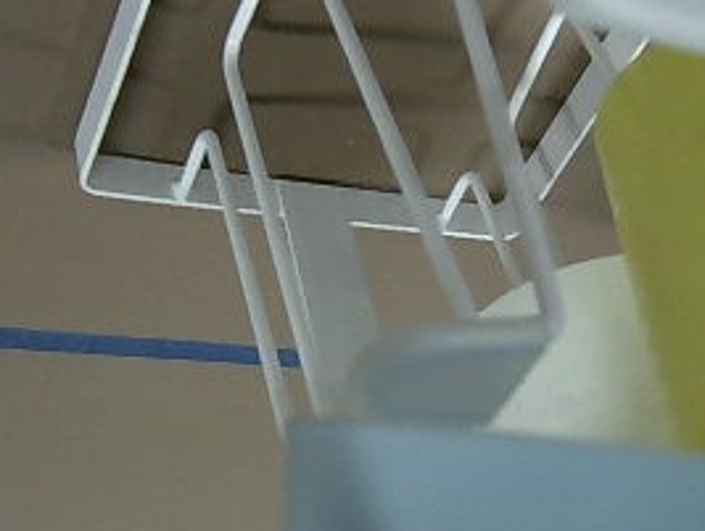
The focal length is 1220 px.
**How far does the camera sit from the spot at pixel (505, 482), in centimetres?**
10.2

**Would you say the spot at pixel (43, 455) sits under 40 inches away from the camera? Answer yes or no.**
yes

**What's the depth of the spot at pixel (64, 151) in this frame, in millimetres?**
322

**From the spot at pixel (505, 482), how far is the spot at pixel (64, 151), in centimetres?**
24.1

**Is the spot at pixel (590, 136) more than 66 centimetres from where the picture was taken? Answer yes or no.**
no

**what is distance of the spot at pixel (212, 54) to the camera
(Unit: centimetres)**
30.7

